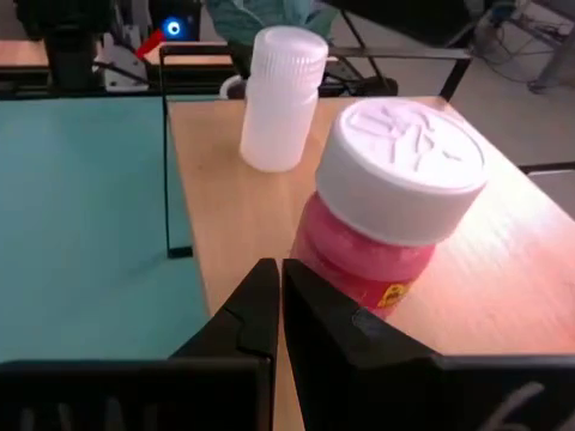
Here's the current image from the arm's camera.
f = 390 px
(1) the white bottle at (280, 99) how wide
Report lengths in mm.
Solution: 32 mm.
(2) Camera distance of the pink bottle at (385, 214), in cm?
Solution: 10 cm.
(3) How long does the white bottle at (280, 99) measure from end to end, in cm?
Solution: 7 cm.
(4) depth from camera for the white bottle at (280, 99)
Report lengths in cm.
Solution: 17 cm.
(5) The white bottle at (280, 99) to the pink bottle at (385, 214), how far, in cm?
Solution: 9 cm.
